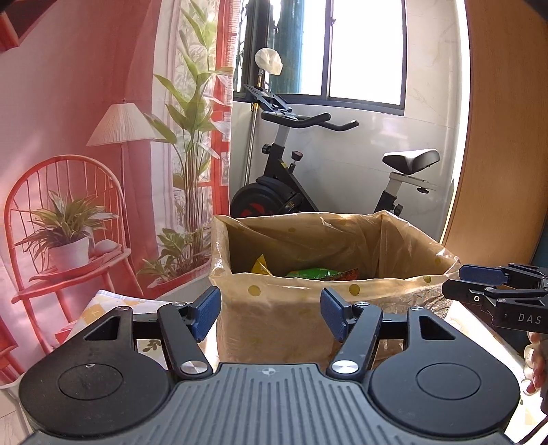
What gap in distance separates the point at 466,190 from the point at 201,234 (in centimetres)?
96.5

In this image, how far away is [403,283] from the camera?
221mm

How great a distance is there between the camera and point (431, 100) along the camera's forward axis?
91.3 cm

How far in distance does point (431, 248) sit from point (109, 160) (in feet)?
2.603

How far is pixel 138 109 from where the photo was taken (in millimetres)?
641

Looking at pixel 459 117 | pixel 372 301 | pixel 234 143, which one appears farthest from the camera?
pixel 234 143

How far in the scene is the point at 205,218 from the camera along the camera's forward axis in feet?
3.415

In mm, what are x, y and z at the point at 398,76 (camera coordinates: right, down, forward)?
(701, -839, 1061)

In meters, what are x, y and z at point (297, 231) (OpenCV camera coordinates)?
(0.045, 0.000, 0.398)

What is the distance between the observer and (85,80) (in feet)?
1.513

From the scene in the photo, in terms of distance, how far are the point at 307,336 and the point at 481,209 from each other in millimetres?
605

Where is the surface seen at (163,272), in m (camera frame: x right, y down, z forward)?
(-0.403, 0.158, 0.921)

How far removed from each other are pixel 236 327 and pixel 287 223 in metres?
0.211

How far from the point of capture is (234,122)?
1402 millimetres

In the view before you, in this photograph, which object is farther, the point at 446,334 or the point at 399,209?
the point at 399,209

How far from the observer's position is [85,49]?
1.353 feet

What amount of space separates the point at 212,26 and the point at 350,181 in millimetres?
999

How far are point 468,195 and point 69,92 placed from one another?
3.550 feet

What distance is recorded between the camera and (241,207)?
55.79 inches

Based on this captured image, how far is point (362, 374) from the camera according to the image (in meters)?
0.057

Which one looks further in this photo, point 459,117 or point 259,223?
point 459,117

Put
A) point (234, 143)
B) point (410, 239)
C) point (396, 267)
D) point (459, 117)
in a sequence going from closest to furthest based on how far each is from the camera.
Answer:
point (410, 239)
point (396, 267)
point (459, 117)
point (234, 143)

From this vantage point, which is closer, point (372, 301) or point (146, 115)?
point (372, 301)
